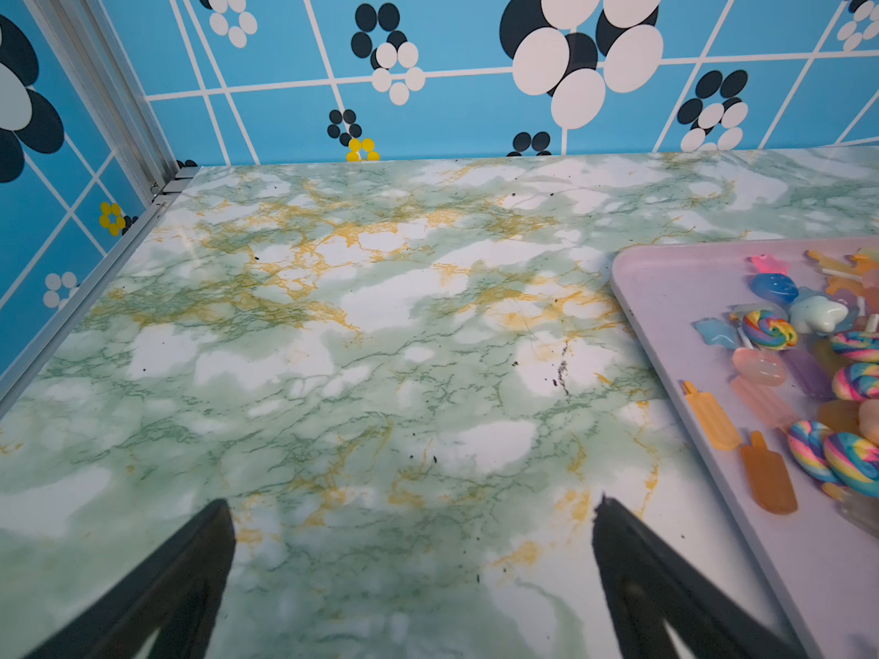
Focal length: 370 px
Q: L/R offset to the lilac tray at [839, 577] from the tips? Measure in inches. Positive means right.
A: 6.9
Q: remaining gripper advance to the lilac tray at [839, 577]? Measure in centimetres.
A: 2.4
